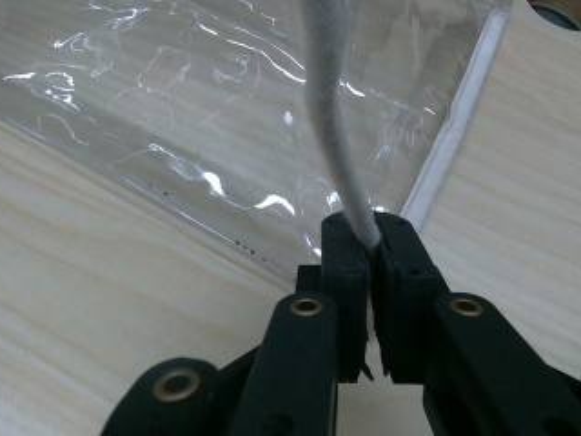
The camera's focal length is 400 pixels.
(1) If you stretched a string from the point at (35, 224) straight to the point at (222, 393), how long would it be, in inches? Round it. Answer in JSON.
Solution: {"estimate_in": 5}
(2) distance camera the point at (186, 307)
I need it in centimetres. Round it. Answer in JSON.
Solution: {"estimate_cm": 13}
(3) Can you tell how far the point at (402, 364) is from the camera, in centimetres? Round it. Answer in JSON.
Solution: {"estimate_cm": 7}
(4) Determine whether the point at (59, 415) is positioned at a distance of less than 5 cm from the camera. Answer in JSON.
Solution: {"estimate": false}
